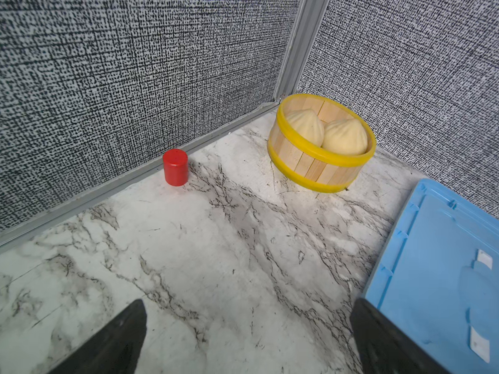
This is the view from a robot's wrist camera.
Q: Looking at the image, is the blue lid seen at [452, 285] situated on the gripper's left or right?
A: I'm going with right.
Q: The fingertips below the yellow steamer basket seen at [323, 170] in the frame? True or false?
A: True.
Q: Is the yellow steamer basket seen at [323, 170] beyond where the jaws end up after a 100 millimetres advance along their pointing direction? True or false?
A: true
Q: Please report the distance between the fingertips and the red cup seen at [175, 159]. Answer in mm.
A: I estimate 203 millimetres.
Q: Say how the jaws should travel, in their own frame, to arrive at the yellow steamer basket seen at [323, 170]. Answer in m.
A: The hand-frame displacement from the fingertips to the yellow steamer basket seen at [323, 170] is 0.111 metres to the right, 0.022 metres down and 0.218 metres forward.
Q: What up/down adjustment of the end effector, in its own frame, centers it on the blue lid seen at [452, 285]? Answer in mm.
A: In the gripper's own frame, the vertical correction needed to align with the blue lid seen at [452, 285] is 131 millimetres down.
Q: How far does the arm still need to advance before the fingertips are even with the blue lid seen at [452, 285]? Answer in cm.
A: The blue lid seen at [452, 285]: 12.4 centimetres.
